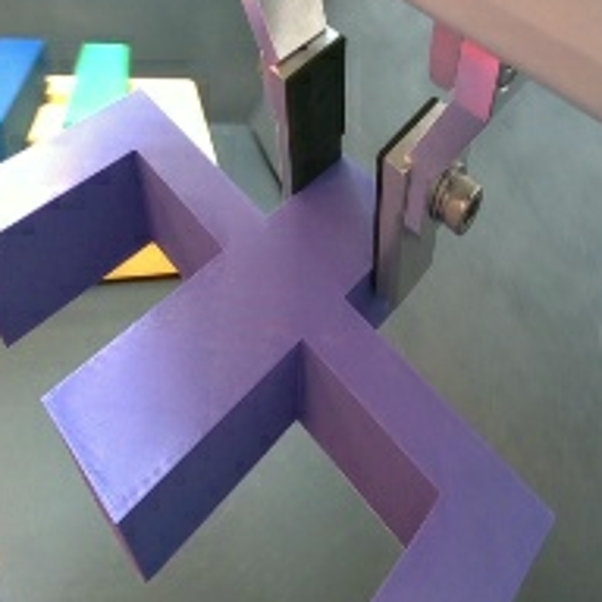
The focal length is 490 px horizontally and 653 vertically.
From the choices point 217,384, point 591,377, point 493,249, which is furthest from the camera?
point 493,249

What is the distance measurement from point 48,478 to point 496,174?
270 mm

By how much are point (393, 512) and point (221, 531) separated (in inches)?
4.66

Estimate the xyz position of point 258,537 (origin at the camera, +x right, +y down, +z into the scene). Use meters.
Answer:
(-0.019, 0.080, 0.217)

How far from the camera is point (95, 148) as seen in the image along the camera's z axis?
0.510 ft

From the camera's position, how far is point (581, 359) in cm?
20.9

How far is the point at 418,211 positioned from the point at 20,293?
117mm

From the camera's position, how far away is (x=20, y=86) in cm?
36.5

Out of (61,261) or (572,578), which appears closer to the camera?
(61,261)

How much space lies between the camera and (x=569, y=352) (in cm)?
21.3

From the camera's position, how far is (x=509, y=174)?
281 millimetres

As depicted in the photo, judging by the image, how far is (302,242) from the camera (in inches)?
5.55

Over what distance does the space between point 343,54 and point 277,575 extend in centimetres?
15.5

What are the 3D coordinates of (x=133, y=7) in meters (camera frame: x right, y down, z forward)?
(-0.184, -0.242, 0.560)

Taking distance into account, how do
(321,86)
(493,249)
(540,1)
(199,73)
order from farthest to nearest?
(199,73)
(493,249)
(321,86)
(540,1)

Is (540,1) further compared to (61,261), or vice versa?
(61,261)

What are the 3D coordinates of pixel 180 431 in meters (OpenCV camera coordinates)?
(-0.027, 0.022, 0.109)

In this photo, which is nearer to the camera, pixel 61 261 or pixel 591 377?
pixel 61 261

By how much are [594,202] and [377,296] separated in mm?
158

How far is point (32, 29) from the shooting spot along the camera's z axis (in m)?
0.54

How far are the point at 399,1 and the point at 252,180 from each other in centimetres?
19.0

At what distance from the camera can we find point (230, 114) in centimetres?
62.1

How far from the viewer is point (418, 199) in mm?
115
